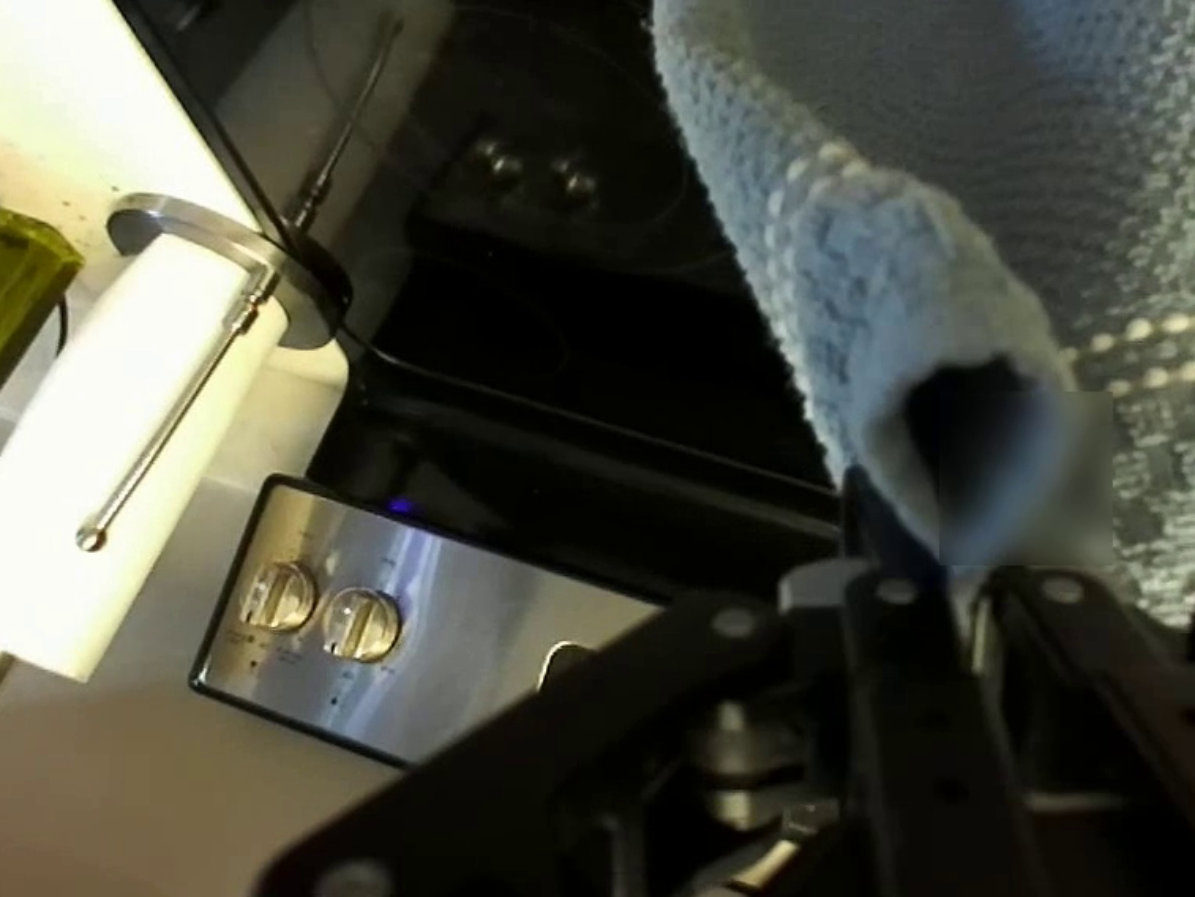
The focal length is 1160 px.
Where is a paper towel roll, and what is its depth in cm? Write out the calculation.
Location: (35, 594)
Opposite edges: (0, 647), (218, 256)
Apparent span = sqrt((218 - 0)^2 + (647 - 256)^2) = 448 px
Physical span ≈ 27.8 cm
Distance = focal length * physical span / apparent span = 1160 * 27.8 / 448 = 72.0 cm
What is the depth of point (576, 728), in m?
0.103
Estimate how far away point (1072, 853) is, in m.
0.090
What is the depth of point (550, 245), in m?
0.668
